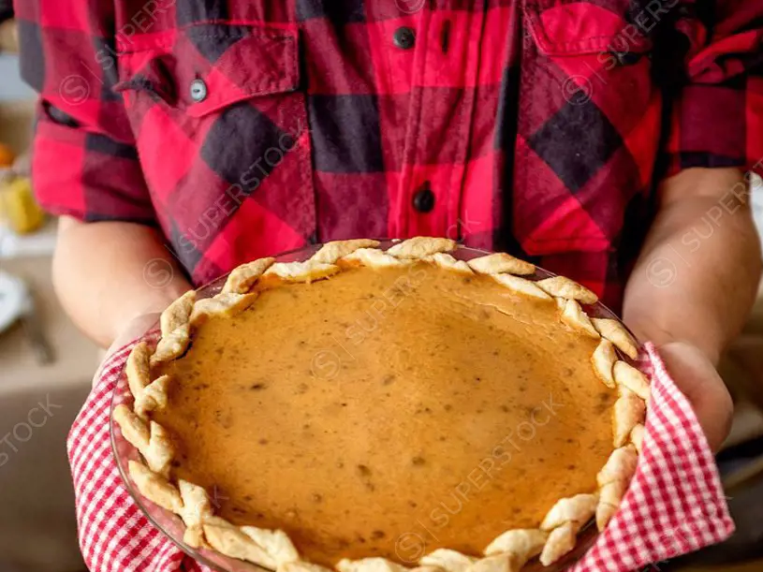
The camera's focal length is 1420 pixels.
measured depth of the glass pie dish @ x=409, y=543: 64.5 centimeters
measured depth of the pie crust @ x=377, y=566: 62.0 centimeters
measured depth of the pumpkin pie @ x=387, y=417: 69.1 centimeters
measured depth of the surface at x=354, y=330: 73.6 centimeters
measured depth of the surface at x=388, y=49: 75.1 centimeters
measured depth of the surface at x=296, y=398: 70.2 centimeters
